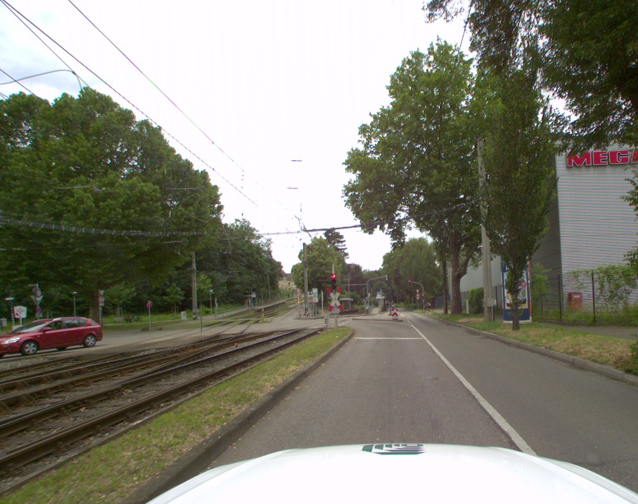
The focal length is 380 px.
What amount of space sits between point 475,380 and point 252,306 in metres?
77.8

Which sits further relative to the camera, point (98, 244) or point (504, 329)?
point (98, 244)

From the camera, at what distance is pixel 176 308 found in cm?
6450

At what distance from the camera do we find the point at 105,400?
7.64 meters

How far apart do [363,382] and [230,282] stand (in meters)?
75.8

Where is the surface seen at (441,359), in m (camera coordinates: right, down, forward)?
(3.29, 2.81, 9.34)

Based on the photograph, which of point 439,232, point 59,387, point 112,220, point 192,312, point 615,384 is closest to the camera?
point 615,384

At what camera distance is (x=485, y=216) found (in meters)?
15.5

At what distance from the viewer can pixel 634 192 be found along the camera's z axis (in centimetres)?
631

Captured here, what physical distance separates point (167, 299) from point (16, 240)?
24.6 m

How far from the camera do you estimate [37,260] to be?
1499 inches

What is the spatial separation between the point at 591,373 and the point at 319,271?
65.1 meters

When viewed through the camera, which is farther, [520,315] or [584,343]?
[520,315]

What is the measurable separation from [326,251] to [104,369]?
63.3 meters

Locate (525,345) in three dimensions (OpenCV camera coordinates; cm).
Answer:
(686, 300, 1117)

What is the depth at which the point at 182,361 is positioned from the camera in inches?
483

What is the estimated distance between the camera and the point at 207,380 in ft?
28.6

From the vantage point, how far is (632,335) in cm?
555

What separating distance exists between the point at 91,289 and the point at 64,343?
29.8 metres

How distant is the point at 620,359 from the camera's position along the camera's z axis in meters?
6.55

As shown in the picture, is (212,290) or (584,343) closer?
(584,343)

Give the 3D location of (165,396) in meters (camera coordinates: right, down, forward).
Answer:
(-2.70, 2.59, 7.12)

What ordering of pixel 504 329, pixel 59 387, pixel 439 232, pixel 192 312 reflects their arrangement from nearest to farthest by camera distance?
1. pixel 59 387
2. pixel 504 329
3. pixel 439 232
4. pixel 192 312
